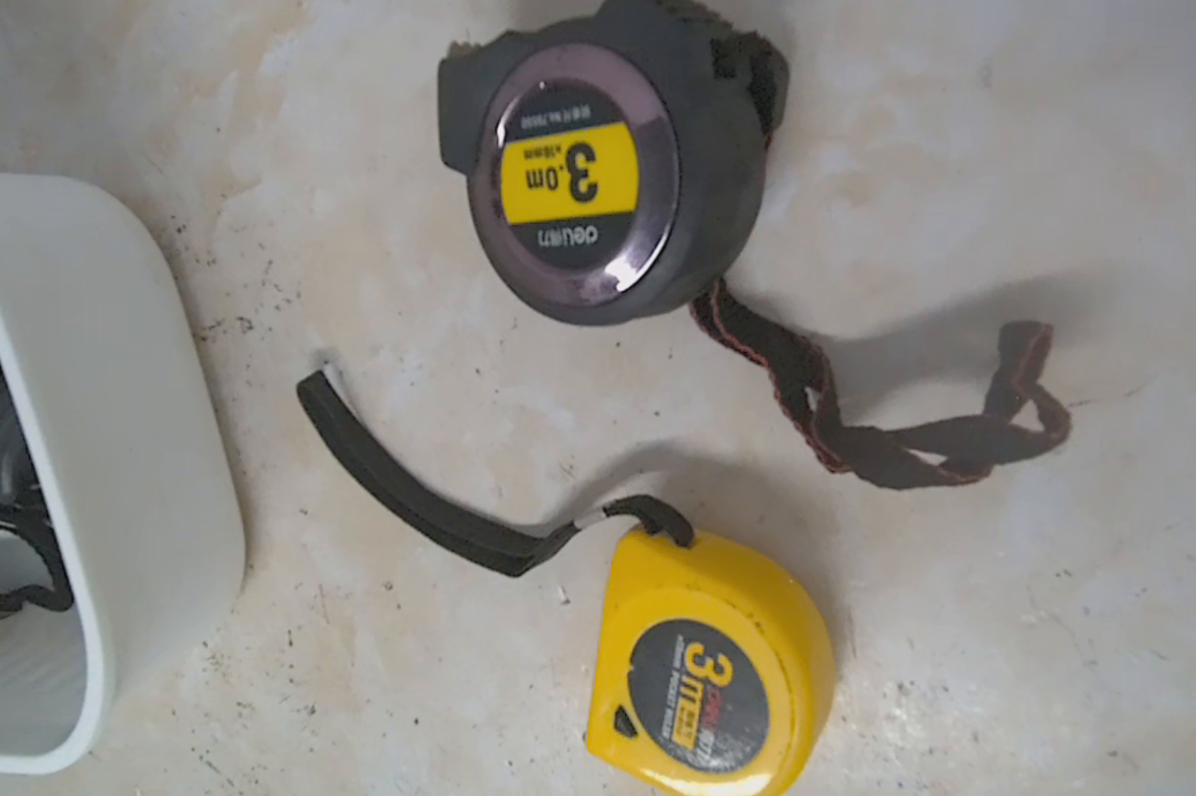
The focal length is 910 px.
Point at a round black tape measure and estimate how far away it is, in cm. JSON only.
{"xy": [612, 118], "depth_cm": 17.2}
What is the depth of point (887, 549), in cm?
20.9
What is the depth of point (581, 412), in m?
0.234
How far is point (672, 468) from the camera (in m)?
0.227
